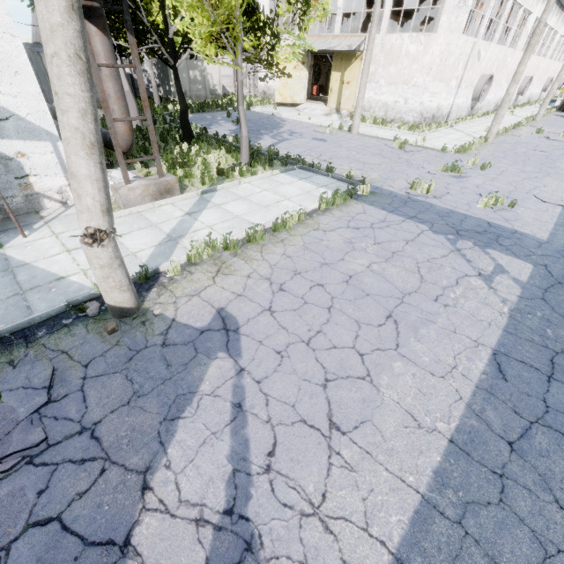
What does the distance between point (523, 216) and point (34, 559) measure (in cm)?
1269

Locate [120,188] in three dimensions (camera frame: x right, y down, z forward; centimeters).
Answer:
(-444, -258, 775)

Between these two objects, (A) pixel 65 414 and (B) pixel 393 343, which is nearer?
(A) pixel 65 414

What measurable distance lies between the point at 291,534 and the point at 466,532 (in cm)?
172

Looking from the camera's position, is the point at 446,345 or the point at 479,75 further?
the point at 479,75

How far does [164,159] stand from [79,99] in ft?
30.9

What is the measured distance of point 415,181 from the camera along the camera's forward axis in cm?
1027

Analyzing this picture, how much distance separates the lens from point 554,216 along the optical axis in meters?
9.11

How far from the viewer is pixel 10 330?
4.36m

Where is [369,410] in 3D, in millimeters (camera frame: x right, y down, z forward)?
(1152, 1685, 3705)

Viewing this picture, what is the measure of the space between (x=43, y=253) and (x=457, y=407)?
8.29 m

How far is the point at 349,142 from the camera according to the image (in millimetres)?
16391

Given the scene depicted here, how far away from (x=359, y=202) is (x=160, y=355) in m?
7.66

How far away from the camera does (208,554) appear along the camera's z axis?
101 inches

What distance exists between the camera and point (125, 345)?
434 centimetres

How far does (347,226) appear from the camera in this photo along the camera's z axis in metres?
7.89

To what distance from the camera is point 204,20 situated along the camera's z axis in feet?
27.3

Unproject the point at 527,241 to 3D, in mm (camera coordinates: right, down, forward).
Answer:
(6646, -1086, 7637)

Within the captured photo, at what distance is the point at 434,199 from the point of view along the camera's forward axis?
386 inches

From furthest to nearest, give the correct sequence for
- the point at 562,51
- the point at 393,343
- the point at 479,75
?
the point at 562,51, the point at 479,75, the point at 393,343

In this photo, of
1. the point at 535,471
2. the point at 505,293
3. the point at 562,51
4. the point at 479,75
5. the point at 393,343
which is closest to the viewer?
the point at 535,471

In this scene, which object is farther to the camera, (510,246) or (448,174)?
(448,174)

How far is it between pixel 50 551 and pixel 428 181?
13466 mm
